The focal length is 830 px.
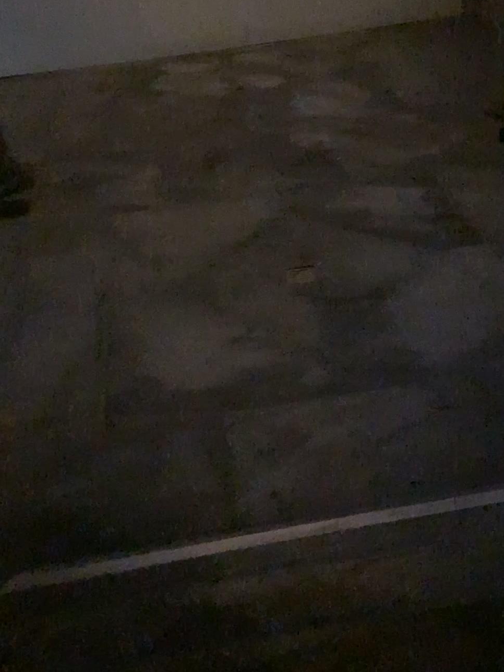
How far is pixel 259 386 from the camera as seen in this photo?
3506 millimetres

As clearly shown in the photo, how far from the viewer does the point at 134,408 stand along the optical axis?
11.4 feet

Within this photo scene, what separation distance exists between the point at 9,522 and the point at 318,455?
1.13m

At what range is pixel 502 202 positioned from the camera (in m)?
4.56

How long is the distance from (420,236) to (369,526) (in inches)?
84.2

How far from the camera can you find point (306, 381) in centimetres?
349

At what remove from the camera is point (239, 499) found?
2.98 metres

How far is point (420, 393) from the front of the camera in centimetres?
335

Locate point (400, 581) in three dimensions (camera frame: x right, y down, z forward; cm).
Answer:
(39, 64, 225)

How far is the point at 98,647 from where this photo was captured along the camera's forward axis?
219 cm

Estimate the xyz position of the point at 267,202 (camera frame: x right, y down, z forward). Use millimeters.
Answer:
(91, -795, 4878)

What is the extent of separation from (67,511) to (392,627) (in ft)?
4.66

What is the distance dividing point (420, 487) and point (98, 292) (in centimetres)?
206

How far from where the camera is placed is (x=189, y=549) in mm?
2546

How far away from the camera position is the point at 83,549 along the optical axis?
2.80m

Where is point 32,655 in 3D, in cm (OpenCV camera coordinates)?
(-54, 78, 214)

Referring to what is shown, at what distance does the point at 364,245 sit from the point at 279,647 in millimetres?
2712
